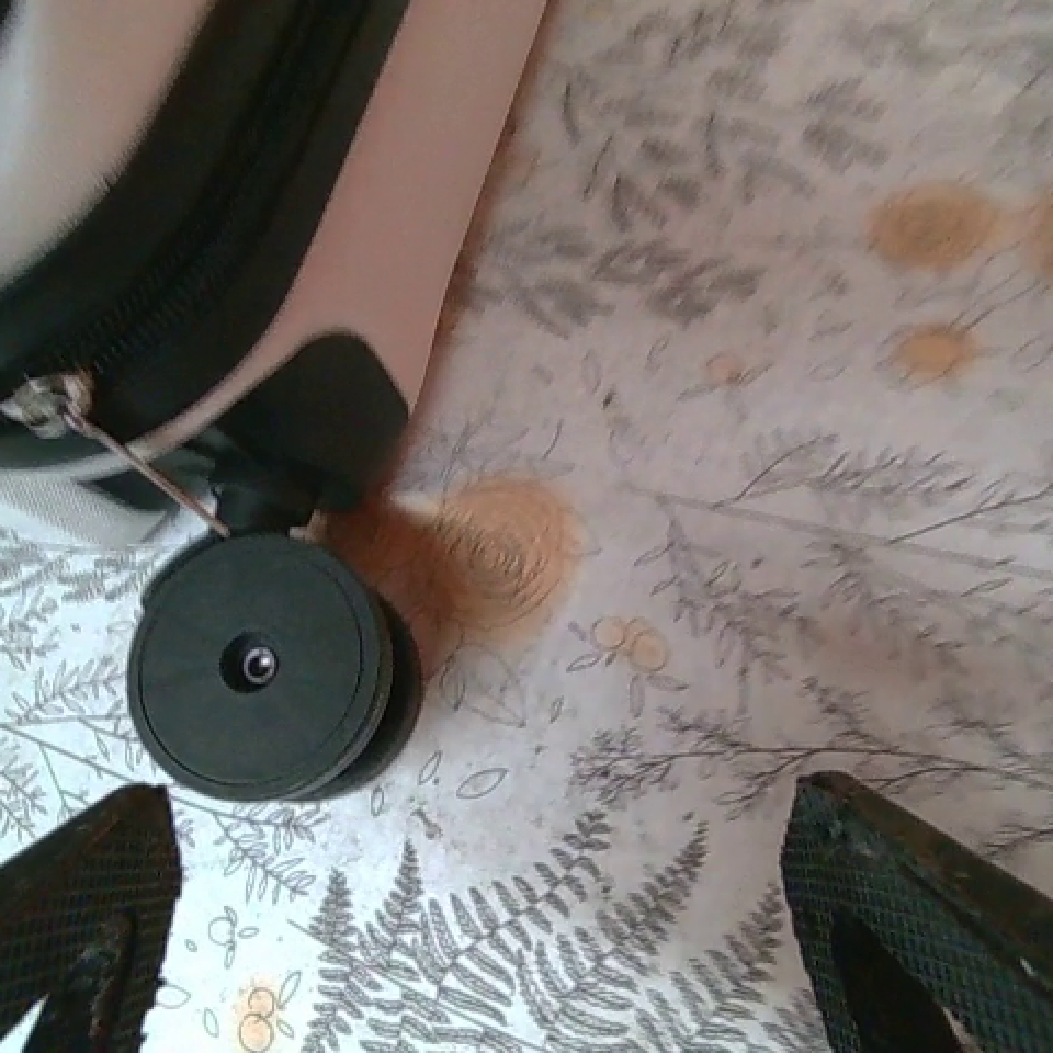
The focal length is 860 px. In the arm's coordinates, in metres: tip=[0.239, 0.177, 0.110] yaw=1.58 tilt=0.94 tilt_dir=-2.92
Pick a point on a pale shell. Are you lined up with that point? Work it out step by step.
Pale shell: pixel (461, 154)
Spot straight below the gripper: (613, 873)
Error right in the picture ≈ -0.020 m
Error up in the picture ≈ 0.181 m
Picture right, in the arm's axes = (cos(yaw), sin(yaw)) = (cos(1.58), sin(1.58)) = (-0.009, 1.000)
Picture up, in the arm's axes = (-sin(yaw), cos(yaw)) = (-1.000, -0.009)
Move = error right × picture right + error up × picture up = -0.020 × (-0.009, 1.000) + 0.181 × (-1.000, -0.009) = (-0.181, -0.022) m
New position = tip + move = (0.239, 0.177) + (-0.181, -0.022) = (0.058, 0.155) m
Distance to move = √((-0.181)² + (-0.022)²) = 0.182 m
Lined up (within 0.02 m)? 0.182 ≥ 0.02, so no
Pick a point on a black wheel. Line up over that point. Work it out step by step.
Black wheel: pixel (259, 665)
Spot straight below the gripper: (613, 873)
Error right in the picture ≈ -0.063 m
Error up in the picture ≈ 0.040 m
Picture right, in the arm's axes = (cos(yaw), sin(yaw)) = (cos(1.58), sin(1.58)) = (-0.009, 1.000)
Picture up, in the arm's axes = (-sin(yaw), cos(yaw)) = (-1.000, -0.009)
Move = error right × picture right + error up × picture up = -0.063 × (-0.009, 1.000) + 0.040 × (-1.000, -0.009) = (-0.039, -0.063) m
New position = tip + move = (0.239, 0.177) + (-0.039, -0.063) = (0.200, 0.114) m
Distance to move = √((-0.039)² + (-0.063)²) = 0.074 m
Lined up before the move (within 0.02 m)? 0.074 ≥ 0.02, so no
